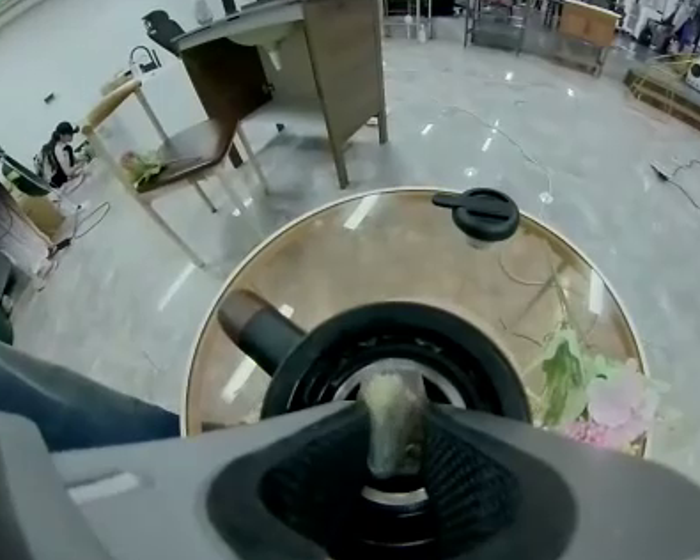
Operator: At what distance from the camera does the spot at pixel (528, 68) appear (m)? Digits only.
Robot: 1.85
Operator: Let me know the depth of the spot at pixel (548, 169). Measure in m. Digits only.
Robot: 1.03
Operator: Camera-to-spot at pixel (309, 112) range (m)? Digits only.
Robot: 1.24
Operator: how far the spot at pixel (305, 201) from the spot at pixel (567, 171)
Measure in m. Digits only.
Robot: 1.33
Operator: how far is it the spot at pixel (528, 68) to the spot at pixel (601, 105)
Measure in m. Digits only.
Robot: 0.92
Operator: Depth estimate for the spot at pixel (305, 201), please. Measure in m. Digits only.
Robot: 1.21
